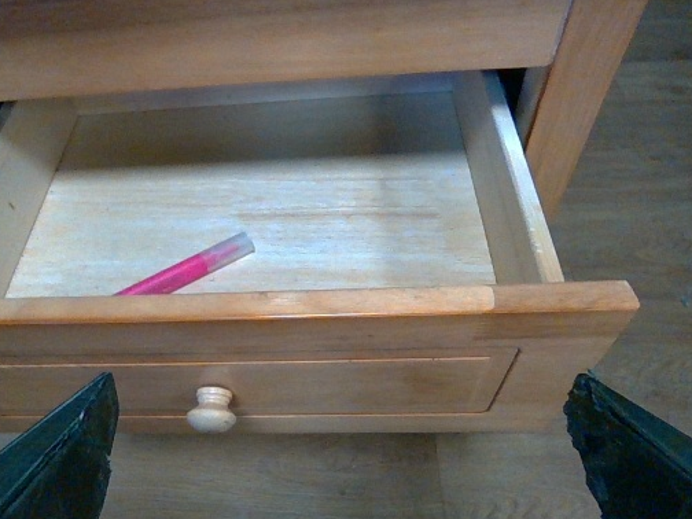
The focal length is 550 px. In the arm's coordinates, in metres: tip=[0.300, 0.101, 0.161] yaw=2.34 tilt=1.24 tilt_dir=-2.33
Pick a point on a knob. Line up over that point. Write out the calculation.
Knob: pixel (212, 408)
Where the gripper would land: below the picture
Offset right in the picture ~ -0.065 m
Offset up in the picture ~ 0.074 m
Picture right, in the arm's axes = (cos(yaw), sin(yaw)) = (cos(2.34), sin(2.34)) = (-0.696, 0.718)
Picture up, in the arm's axes = (-sin(yaw), cos(yaw)) = (-0.718, -0.696)
Move = offset right * picture right + offset up * picture up = -0.065 * (-0.696, 0.718) + 0.074 * (-0.718, -0.696) = (-0.008, -0.098) m
New position = tip + move = (0.300, 0.101) + (-0.008, -0.098) = (0.292, 0.003) m
Distance to move = sqrt((-0.008)**2 + (-0.098)**2) = 0.098 m
Already lined up (within 0.02 m)? 0.098 >= 0.02, so no
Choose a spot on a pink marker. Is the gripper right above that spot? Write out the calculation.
Pink marker: pixel (187, 268)
Where the gripper would land: below the picture
Offset right in the picture ~ -0.098 m
Offset up in the picture ~ 0.187 m
Picture right, in the arm's axes = (cos(yaw), sin(yaw)) = (cos(2.34), sin(2.34)) = (-0.696, 0.718)
Picture up, in the arm's axes = (-sin(yaw), cos(yaw)) = (-0.718, -0.696)
Move = offset right * picture right + offset up * picture up = -0.098 * (-0.696, 0.718) + 0.187 * (-0.718, -0.696) = (-0.066, -0.201) m
New position = tip + move = (0.300, 0.101) + (-0.066, -0.201) = (0.234, -0.100) m
Distance to move = sqrt((-0.066)**2 + (-0.201)**2) = 0.212 m
Lined up (within 0.02 m)? 0.212 >= 0.02, so no
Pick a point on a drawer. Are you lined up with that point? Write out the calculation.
Drawer: pixel (261, 302)
Where the gripper would land: below the picture
Offset right in the picture ~ -0.030 m
Offset up in the picture ~ 0.086 m
Picture right, in the arm's axes = (cos(yaw), sin(yaw)) = (cos(2.34), sin(2.34)) = (-0.696, 0.718)
Picture up, in the arm's axes = (-sin(yaw), cos(yaw)) = (-0.718, -0.696)
Move = offset right * picture right + offset up * picture up = -0.030 * (-0.696, 0.718) + 0.086 * (-0.718, -0.696) = (-0.041, -0.081) m
New position = tip + move = (0.300, 0.101) + (-0.041, -0.081) = (0.259, 0.020) m
Distance to move = sqrt((-0.041)**2 + (-0.081)**2) = 0.091 m
Lined up (within 0.02 m)? 0.091 >= 0.02, so no
